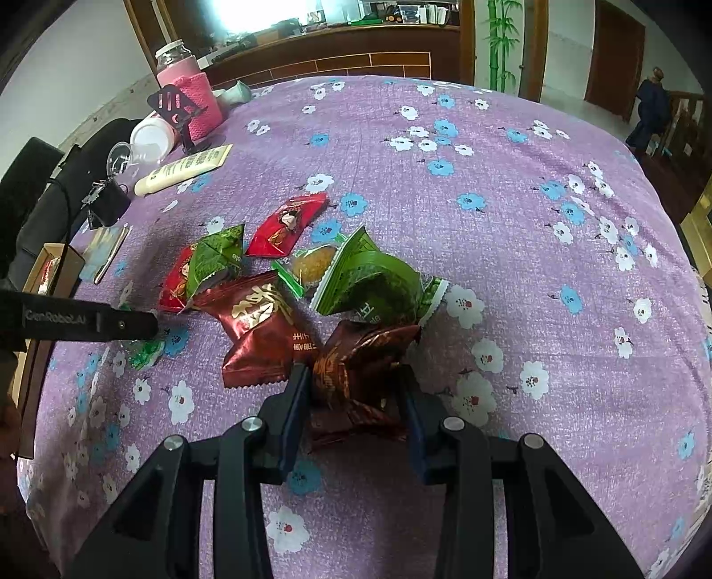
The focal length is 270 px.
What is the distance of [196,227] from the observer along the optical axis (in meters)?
0.203

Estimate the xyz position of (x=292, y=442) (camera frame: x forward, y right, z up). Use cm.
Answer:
(7.5, -1.9, -4.3)

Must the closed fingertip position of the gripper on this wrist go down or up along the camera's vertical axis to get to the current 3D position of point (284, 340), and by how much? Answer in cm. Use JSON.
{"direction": "up", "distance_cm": 1.8}

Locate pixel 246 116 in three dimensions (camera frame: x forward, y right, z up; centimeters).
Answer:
(32.1, -16.0, 27.7)

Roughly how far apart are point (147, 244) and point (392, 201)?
0.230 meters

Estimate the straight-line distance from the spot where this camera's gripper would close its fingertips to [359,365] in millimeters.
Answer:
33

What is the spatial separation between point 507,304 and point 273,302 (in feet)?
0.401

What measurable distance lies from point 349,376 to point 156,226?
0.843 ft

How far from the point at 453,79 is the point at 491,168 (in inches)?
31.90

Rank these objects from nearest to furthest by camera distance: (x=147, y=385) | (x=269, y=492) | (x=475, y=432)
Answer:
(x=475, y=432)
(x=269, y=492)
(x=147, y=385)

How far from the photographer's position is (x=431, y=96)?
253 mm

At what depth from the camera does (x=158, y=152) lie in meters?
0.302

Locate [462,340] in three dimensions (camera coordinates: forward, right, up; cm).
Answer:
(12.8, 5.4, -2.0)

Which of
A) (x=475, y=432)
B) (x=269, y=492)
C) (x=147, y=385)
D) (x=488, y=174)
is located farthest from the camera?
(x=488, y=174)

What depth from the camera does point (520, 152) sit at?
7.58 inches

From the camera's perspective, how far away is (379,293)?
4.65 inches

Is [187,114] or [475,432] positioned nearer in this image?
[475,432]

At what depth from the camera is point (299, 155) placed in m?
0.231

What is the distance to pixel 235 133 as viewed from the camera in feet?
0.965

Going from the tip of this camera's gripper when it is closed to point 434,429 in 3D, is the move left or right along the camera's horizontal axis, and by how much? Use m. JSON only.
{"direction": "right", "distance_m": 0.024}

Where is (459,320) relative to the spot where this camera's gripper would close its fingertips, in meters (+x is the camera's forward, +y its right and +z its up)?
(0.004, 0.054, 0.027)

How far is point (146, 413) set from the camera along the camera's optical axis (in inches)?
5.04

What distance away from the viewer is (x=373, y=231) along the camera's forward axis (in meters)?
0.170

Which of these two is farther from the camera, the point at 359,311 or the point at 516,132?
the point at 516,132

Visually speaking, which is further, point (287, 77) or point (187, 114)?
point (287, 77)

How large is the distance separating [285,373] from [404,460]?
6.7 centimetres

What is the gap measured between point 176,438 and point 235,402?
67 mm
